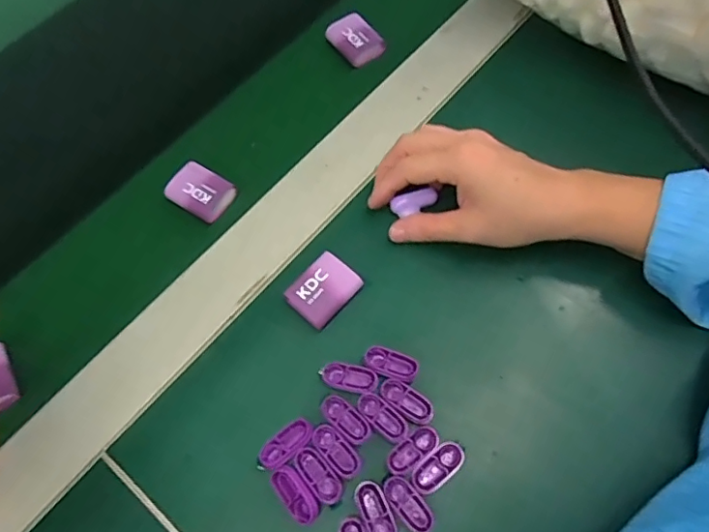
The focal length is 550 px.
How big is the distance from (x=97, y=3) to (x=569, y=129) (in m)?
0.519

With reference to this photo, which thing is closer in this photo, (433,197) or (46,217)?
(433,197)

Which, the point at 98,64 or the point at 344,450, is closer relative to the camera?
the point at 344,450

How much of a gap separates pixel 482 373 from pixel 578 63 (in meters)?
0.261

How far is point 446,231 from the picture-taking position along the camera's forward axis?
35.7 cm

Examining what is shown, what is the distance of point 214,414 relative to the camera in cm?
33.4

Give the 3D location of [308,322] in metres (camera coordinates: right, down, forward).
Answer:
(-0.030, 0.037, 0.356)

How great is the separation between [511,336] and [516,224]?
7.2 cm

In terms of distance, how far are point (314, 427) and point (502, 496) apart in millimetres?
114

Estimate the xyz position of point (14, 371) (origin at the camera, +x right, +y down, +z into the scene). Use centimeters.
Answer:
(-22.2, 6.9, 35.7)

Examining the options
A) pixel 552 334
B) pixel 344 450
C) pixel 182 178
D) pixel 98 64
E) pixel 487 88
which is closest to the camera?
pixel 344 450

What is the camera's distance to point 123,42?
63.8cm

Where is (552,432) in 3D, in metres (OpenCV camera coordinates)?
(0.118, 0.099, 0.325)

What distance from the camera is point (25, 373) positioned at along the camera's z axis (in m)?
0.360

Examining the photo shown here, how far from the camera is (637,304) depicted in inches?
13.97

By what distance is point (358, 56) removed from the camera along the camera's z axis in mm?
457

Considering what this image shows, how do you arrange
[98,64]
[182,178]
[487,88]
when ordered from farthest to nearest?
1. [98,64]
2. [487,88]
3. [182,178]

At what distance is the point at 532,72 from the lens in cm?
43.6

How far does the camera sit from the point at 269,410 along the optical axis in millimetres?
335

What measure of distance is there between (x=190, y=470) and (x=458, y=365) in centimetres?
17.4

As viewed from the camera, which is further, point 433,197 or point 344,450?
point 433,197

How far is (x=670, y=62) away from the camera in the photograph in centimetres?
38.3

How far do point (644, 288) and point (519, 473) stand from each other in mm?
147
